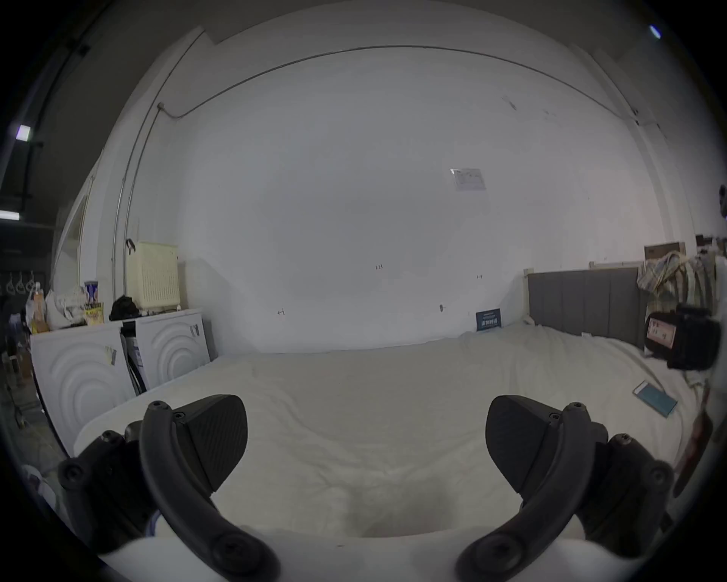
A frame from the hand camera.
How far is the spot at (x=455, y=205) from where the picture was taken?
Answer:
120 cm.
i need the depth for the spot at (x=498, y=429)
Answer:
7 cm.
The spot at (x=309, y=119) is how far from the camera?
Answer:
124 cm.
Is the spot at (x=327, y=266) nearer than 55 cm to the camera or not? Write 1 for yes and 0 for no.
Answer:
0
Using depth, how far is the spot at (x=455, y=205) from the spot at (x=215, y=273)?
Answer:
172 cm.
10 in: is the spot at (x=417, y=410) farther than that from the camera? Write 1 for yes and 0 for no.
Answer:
1
